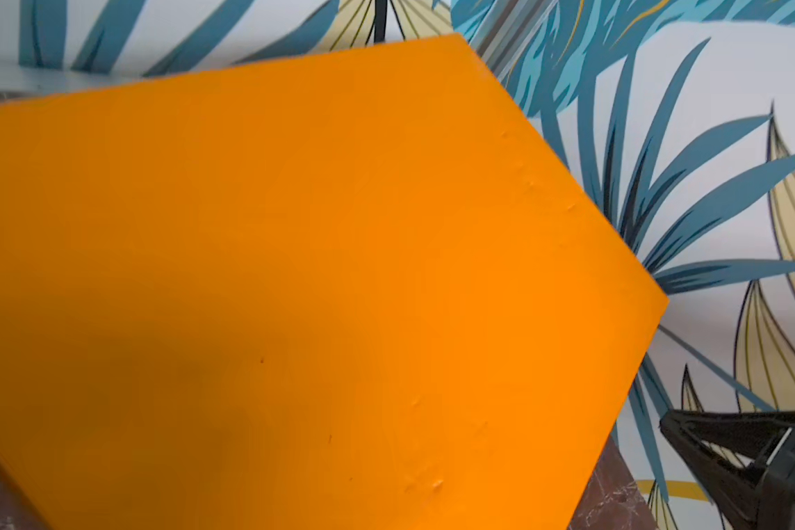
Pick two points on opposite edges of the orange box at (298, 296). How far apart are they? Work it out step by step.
Actual size ~ 32.4 cm
Edge pixels: (38, 513), (520, 112)
Size in pixels = sqrt((520 - 38)**2 + (513 - 112)**2) = 627 px
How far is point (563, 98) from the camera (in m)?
0.456
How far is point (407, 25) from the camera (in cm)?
42.7
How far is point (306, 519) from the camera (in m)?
0.154
